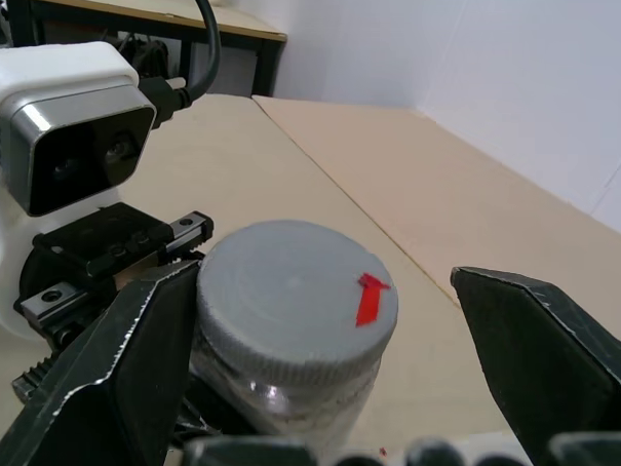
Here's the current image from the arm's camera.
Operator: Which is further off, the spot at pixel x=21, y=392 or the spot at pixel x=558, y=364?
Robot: The spot at pixel x=21, y=392 is the farther one.
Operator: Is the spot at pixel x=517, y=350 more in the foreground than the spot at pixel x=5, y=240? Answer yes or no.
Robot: Yes
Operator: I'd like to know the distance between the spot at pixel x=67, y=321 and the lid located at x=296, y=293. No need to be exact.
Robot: Straight line: 3 inches.
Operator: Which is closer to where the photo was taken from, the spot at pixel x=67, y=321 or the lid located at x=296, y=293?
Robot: That's the lid located at x=296, y=293.
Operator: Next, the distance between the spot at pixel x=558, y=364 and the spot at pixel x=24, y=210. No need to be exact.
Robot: I'd say 6 inches.
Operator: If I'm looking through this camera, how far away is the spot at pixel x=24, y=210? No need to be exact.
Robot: Depth: 5 inches.
